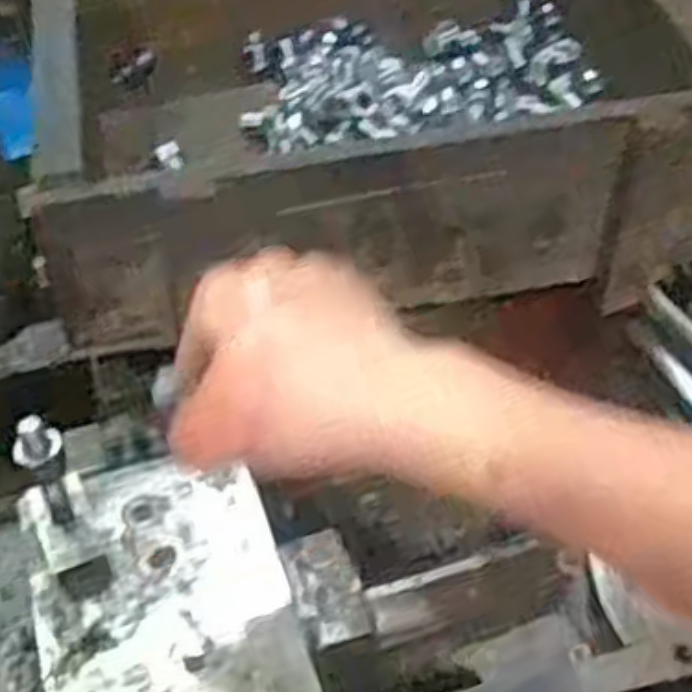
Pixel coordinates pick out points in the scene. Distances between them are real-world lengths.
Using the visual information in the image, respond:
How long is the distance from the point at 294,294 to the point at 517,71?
0.42 metres

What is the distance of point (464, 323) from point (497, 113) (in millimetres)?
146

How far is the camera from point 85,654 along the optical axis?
1.681 feet

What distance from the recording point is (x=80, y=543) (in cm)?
54.3

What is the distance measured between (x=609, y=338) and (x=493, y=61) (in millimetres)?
225

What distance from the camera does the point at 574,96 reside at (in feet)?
2.51

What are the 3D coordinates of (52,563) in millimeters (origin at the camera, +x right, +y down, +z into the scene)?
(-138, 102, 538)

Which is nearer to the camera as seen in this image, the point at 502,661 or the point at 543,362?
the point at 502,661

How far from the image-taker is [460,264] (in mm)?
661

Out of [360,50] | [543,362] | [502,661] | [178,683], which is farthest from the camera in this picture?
[360,50]

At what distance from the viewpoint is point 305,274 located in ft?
1.41

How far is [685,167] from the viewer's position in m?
0.62

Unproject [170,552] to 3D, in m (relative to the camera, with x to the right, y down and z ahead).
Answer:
(-0.084, 0.099, 0.547)

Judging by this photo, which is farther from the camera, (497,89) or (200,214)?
(497,89)

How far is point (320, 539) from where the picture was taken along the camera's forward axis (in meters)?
0.62

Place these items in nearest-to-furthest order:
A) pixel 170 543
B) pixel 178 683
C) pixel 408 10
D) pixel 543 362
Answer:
pixel 178 683 → pixel 170 543 → pixel 543 362 → pixel 408 10

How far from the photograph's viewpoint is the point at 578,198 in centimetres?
65.1

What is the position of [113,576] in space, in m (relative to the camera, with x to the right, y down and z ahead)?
(-0.110, 0.109, 0.539)

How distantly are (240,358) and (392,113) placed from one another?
0.37 meters

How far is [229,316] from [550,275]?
0.31 metres

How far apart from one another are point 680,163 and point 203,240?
0.866 ft

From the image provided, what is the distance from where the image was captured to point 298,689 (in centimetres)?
49.4

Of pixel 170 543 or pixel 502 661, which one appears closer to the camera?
pixel 170 543
